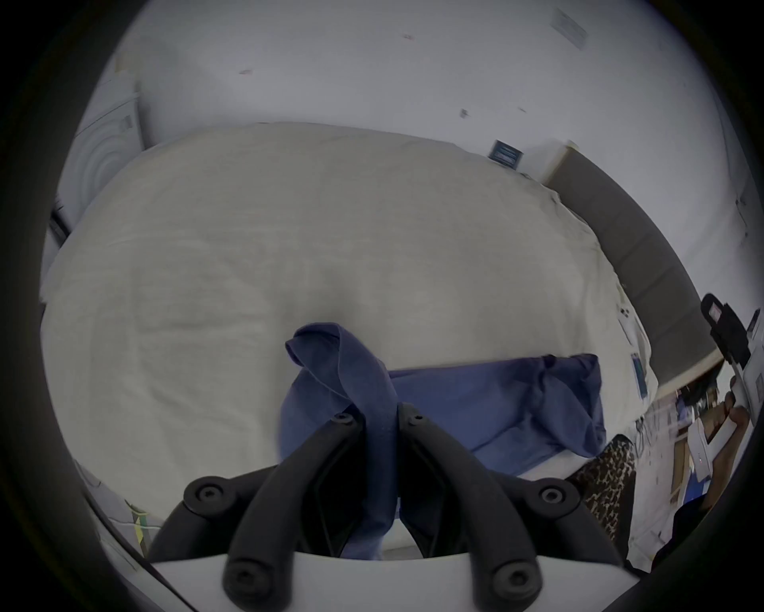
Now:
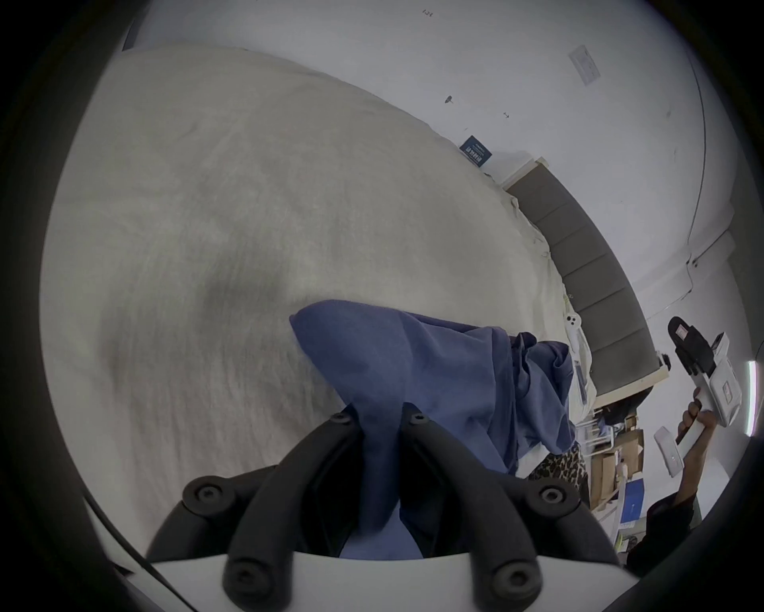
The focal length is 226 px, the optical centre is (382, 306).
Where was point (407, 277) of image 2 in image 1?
[438, 332]
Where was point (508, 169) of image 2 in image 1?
[542, 162]
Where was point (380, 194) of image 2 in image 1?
[412, 265]
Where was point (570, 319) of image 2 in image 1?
[623, 312]
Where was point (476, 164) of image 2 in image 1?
[510, 167]
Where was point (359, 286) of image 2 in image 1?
[402, 349]
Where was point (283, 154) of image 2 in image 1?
[334, 257]
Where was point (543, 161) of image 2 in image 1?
[572, 144]
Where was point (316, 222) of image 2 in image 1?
[369, 310]
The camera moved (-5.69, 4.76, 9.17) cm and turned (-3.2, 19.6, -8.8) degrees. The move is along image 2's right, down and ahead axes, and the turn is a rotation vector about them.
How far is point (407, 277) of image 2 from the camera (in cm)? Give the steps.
Match in image 1: (438, 332)
Lens distortion: small
Corrected for the turn = (438, 332) rotated by (3.2, -19.6, 8.8) degrees = (356, 321)
Disparity in x = 356 − 407 = -51 px
Pixels from centre = 356 − 382 = -26 px
Depth = (focal length × move right − pixels from centre × move ahead) ÷ disparity = (226 × (-5.69) − (-26) × 9.17) ÷ (-51) = (-1285.94 − (-238.42)) ÷ (-51) = -1047.52 ÷ (-51) = 20.5 cm
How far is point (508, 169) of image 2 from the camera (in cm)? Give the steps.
Match in image 1: (542, 162)
Lens distortion: too large to triangulate
Estimated depth ≈ 101.9 cm
